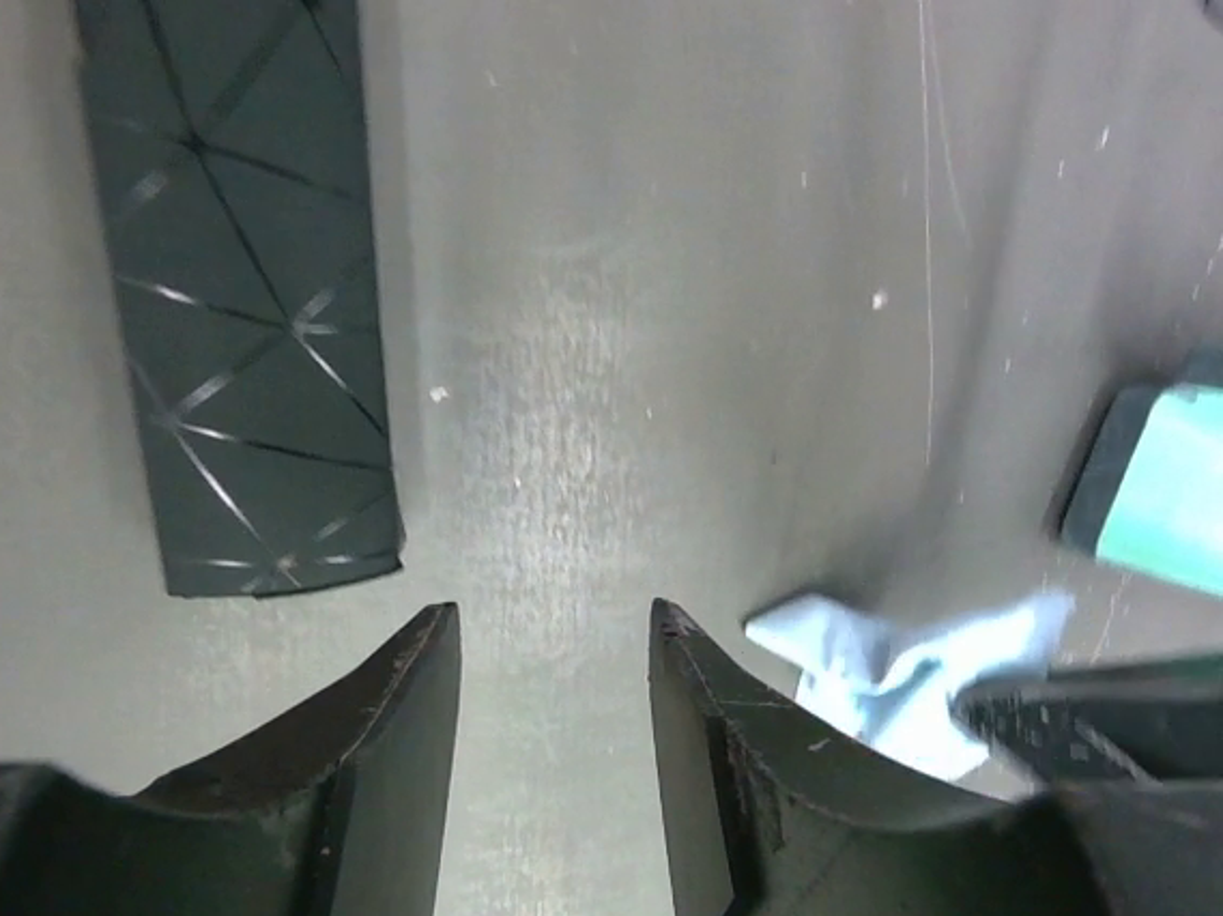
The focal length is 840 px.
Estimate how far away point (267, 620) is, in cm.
22.6
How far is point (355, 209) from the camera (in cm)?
17.4
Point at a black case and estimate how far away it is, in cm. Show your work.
Location: (246, 302)
Edges: (116, 303), (375, 281)
Size in the image = √((375 − 116)² + (303 − 281)²) = 260 px
Real size ≈ 5.1 cm
Depth = focal length × real size / size in the image = 840 × 5.1 / 260 = 16.5 cm
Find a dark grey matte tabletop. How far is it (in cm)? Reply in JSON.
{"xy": [557, 409], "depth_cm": 23.7}
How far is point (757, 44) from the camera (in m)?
0.226
